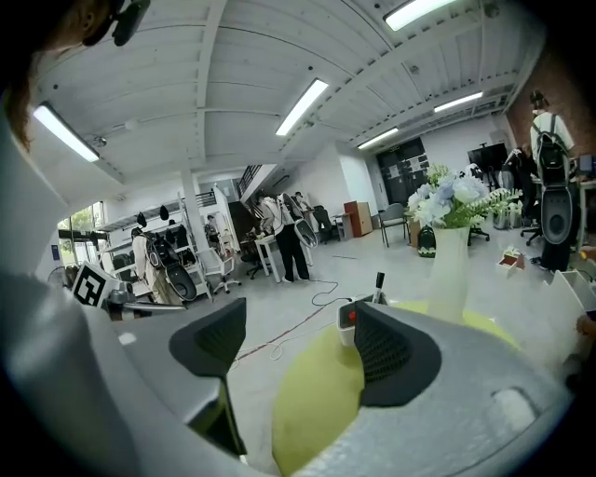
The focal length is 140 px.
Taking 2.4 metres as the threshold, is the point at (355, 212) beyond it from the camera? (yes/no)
yes
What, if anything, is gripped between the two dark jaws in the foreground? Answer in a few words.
Nothing; the jaws are open
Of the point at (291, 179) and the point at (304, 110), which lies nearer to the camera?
The point at (304, 110).
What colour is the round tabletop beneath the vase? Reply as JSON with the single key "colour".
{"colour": "yellow-green"}
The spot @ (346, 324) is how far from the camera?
Around 0.27 metres.
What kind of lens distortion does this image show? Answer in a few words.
Wide-angle fisheye distortion
